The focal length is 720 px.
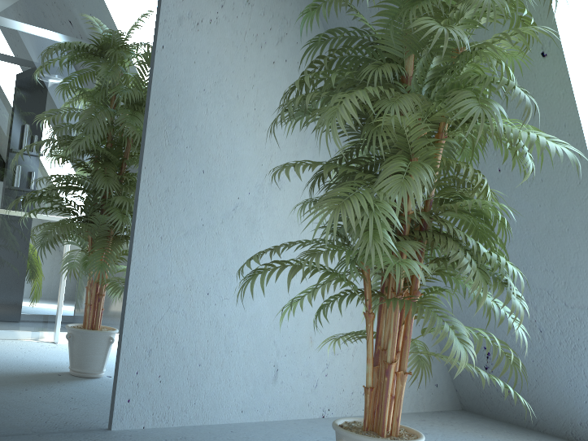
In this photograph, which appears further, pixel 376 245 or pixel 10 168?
pixel 10 168

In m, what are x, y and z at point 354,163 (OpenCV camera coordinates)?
(0.19, -0.18, 2.33)

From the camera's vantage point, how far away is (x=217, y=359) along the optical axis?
3105mm

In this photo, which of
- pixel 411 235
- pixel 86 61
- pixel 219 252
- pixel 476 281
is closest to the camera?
pixel 476 281

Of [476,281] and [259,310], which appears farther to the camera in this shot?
[259,310]

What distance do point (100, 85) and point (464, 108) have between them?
4.84ft

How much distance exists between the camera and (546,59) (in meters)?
2.75

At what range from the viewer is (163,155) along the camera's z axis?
2.90 metres

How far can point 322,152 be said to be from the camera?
11.3 ft

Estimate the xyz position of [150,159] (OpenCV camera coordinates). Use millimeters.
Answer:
(-576, -243, 2865)

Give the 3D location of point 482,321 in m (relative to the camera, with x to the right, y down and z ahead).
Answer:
(0.96, 0.52, 3.72)

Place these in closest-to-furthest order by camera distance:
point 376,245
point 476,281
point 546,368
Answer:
point 376,245
point 476,281
point 546,368

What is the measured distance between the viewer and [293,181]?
11.0ft

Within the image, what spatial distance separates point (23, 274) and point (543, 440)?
2630 millimetres

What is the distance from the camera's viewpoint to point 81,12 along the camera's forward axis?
8.79ft

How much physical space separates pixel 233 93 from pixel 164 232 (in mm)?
681

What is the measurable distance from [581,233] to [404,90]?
126 centimetres

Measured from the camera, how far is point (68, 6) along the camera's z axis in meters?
2.65

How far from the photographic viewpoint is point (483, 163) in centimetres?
320

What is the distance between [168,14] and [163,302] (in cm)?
116

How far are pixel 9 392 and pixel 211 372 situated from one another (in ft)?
2.86

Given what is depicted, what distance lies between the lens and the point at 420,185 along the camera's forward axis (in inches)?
77.6

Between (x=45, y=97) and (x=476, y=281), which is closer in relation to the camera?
(x=476, y=281)
